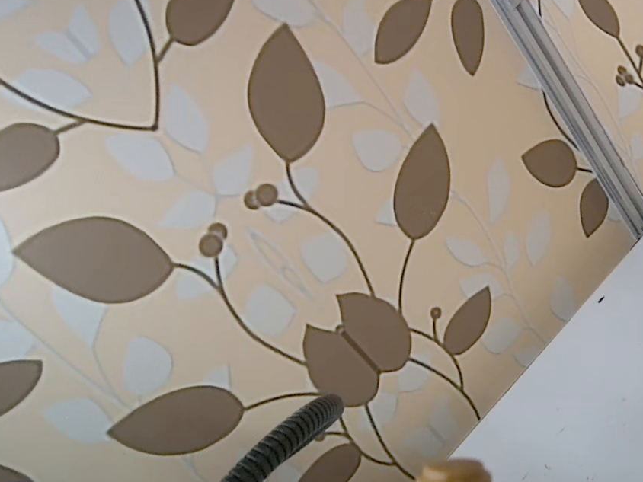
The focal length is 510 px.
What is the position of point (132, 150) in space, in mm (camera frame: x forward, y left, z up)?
(697, 208, 96)

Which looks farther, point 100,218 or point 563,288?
point 563,288

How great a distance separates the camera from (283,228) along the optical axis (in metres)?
0.72

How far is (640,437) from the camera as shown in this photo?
43.9 cm

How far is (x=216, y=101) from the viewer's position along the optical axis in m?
0.71

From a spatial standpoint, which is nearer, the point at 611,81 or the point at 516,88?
the point at 611,81

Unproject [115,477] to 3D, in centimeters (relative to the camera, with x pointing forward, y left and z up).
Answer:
(70.1, 24.6, -28.2)

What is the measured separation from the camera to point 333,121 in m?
0.72

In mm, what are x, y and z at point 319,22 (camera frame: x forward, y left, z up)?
(719, -9, 264)

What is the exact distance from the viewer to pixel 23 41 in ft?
2.24

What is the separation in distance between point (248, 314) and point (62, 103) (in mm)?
300

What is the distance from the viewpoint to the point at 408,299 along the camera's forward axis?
2.424 ft

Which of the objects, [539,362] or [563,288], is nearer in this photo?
[539,362]

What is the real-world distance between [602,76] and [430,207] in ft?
0.98

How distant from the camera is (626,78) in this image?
63.5cm

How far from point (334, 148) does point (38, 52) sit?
33.0 cm

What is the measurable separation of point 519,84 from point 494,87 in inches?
1.75

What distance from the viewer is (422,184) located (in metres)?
0.74

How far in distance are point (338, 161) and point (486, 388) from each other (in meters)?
0.39

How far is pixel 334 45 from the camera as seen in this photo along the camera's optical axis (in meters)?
0.72

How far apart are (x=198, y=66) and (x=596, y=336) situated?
1.965ft
